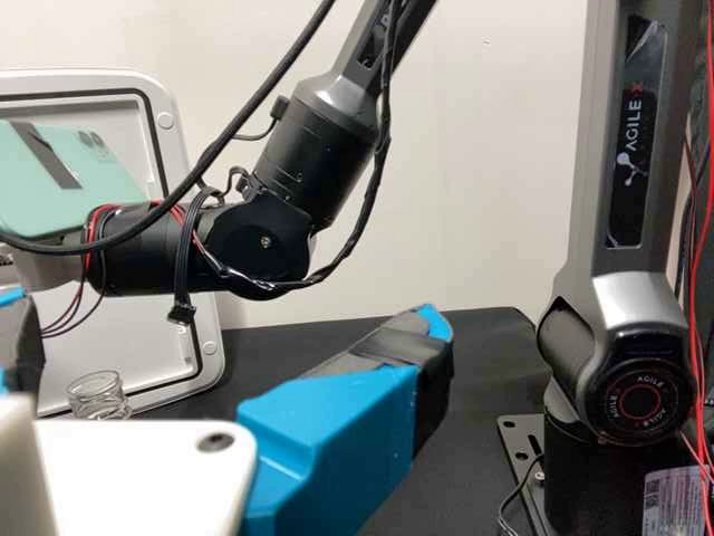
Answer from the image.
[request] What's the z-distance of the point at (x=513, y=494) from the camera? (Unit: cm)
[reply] 38.2
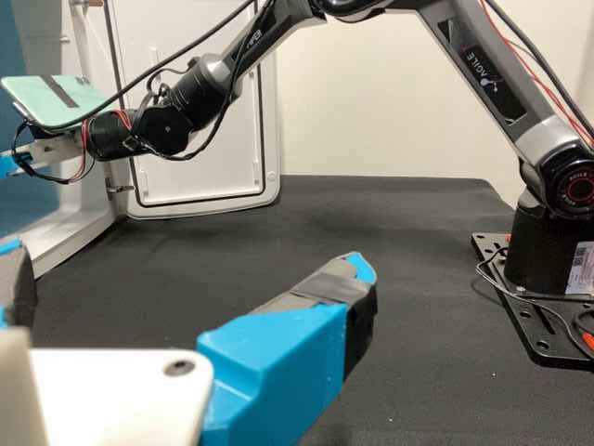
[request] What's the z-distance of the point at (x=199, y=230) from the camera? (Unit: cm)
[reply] 63.1
